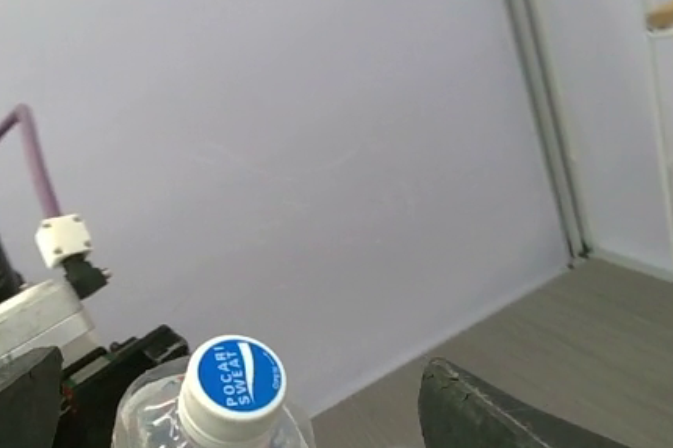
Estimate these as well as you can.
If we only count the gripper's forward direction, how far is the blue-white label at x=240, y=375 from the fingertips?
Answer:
0.014 meters
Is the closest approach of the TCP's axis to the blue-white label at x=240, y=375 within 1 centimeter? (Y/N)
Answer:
N
